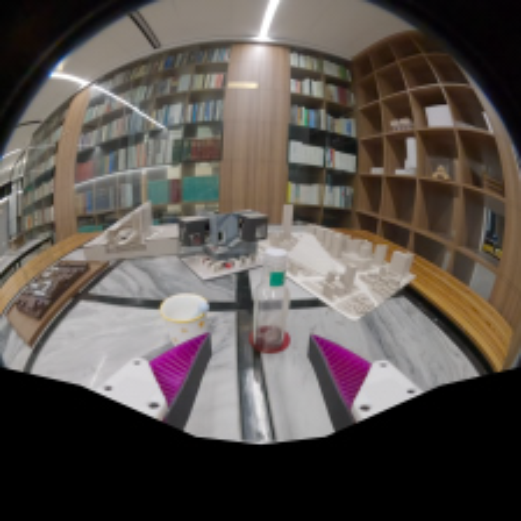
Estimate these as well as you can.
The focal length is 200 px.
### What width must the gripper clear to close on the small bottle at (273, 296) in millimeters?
57 mm.

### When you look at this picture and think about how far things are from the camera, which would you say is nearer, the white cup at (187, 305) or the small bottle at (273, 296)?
The small bottle.

